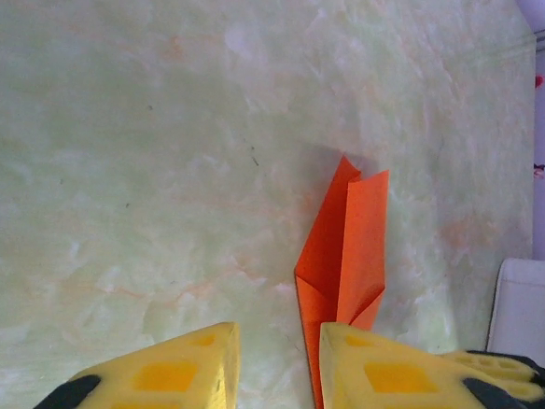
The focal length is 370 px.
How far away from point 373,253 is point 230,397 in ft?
0.748

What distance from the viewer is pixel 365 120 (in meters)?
0.293

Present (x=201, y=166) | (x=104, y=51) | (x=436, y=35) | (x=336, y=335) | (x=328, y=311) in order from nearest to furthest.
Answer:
1. (x=336, y=335)
2. (x=104, y=51)
3. (x=201, y=166)
4. (x=328, y=311)
5. (x=436, y=35)

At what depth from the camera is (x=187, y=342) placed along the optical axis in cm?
7.9

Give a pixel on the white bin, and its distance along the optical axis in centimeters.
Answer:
(537, 311), 43.9 centimeters

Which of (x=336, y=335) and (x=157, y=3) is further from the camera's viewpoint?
(x=157, y=3)

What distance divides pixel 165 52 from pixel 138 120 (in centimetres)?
3.9

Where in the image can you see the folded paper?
(345, 250)

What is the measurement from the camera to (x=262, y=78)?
8.76 inches

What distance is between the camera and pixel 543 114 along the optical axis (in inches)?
26.49

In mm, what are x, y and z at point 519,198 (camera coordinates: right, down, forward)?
(386, -9, 565)

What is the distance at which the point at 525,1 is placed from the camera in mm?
591

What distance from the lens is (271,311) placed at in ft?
0.732

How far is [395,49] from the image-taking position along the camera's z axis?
326 mm

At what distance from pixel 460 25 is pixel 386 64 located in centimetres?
18.6

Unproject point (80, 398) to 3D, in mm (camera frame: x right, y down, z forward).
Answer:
(-31, 31, 59)

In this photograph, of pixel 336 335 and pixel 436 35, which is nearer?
pixel 336 335

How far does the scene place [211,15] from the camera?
0.653ft

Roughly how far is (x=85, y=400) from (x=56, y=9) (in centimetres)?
15.5
